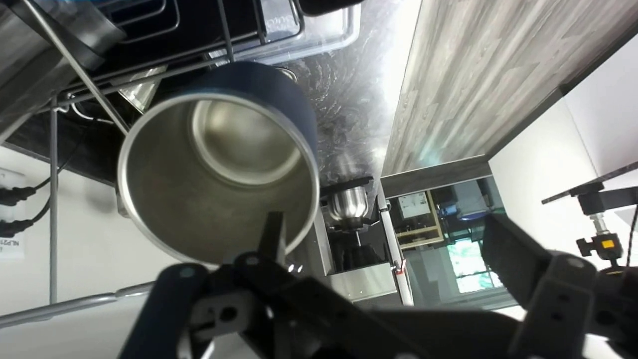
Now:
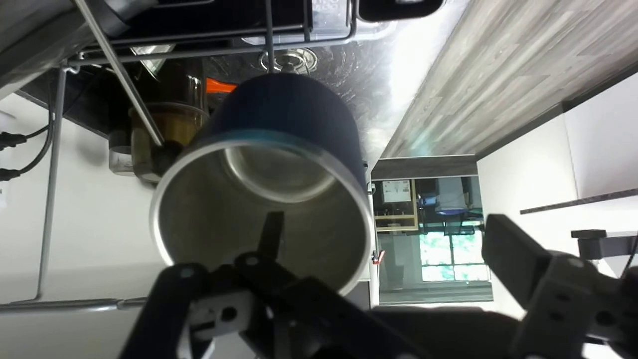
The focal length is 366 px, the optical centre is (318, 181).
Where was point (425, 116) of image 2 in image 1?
[426, 125]
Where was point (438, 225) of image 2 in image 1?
[464, 233]
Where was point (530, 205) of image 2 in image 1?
[550, 194]
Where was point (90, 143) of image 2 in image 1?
[99, 193]
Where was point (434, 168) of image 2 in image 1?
[447, 175]
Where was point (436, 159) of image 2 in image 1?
[447, 166]
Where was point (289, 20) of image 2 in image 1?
[245, 30]
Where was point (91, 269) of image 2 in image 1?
[114, 313]
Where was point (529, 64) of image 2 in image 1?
[516, 56]
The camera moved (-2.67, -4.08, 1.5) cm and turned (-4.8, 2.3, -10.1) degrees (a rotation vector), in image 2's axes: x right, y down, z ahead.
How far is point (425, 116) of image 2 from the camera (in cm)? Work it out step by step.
Match in image 1: (426, 125)
Lens distortion: small
Corrected for the turn = (426, 125) rotated by (4.8, -2.3, 10.1) degrees = (423, 113)
Disparity in y = 113 − 116 = -3 px, too small to triangulate
Depth by eye ≈ 379.1 cm
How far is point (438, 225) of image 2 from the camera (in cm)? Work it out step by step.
Match in image 1: (464, 233)
Lens distortion: small
Corrected for the turn = (464, 233) rotated by (4.8, -2.3, 10.1) degrees = (437, 224)
Disparity in x = 437 − 438 = -1 px, too small to triangulate
Depth by eye ≈ 558.3 cm
